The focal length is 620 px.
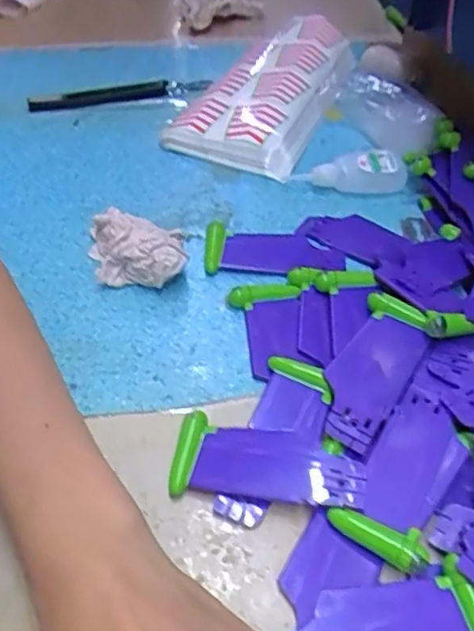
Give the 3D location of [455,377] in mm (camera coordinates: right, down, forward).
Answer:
(110, 32, 313)

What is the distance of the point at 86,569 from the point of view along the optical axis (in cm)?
22.3

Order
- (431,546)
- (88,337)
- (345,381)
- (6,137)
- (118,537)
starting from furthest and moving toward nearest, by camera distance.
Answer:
(6,137), (88,337), (345,381), (431,546), (118,537)

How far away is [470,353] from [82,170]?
300 mm

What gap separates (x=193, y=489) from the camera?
0.29 m

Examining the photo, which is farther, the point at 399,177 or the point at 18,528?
the point at 399,177

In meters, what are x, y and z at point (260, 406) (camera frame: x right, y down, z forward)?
(0.012, 0.048, 0.322)

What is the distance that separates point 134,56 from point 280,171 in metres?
0.24

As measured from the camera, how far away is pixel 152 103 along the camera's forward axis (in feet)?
1.70

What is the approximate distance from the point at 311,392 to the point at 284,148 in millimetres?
211

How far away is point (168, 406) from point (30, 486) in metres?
0.09

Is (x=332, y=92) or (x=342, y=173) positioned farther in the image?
(x=332, y=92)

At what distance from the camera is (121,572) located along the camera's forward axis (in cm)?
22.7

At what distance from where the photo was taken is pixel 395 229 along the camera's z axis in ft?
1.37

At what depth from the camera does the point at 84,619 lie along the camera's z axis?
0.696ft

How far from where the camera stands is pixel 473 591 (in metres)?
0.24

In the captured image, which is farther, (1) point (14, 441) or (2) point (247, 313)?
(2) point (247, 313)

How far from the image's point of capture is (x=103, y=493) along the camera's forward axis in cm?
25.4

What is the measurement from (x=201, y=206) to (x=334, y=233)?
0.310ft

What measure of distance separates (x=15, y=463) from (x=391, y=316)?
7.96 inches

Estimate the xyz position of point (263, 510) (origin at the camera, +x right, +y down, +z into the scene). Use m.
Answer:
(0.012, 0.089, 0.281)

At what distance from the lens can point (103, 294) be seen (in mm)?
372

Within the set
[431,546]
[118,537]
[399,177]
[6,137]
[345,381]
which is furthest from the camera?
[6,137]
